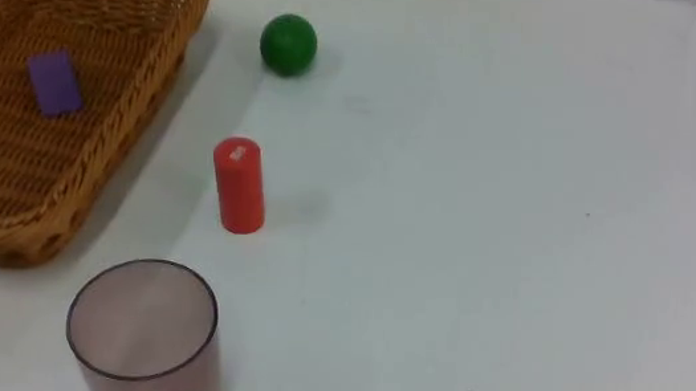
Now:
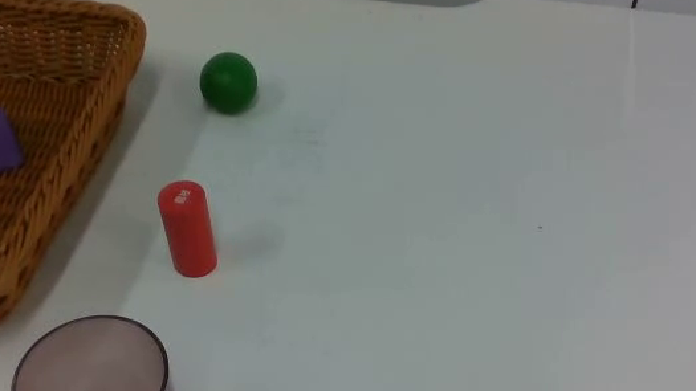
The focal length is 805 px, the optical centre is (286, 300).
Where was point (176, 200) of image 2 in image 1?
[232, 156]
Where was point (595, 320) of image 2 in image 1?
[634, 311]
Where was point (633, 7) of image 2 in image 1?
out of view
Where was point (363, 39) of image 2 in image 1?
[426, 12]
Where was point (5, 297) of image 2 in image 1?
[59, 236]
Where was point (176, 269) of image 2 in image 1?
[224, 225]
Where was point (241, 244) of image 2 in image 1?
[289, 206]
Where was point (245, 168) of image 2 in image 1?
[298, 132]
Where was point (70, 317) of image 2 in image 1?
[118, 261]
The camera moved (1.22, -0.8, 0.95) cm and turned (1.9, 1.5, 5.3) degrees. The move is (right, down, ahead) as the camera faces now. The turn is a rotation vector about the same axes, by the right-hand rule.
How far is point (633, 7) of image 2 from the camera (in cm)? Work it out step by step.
Same point in image 1: out of view, so can't triangulate
Depth ~ 71.0 cm
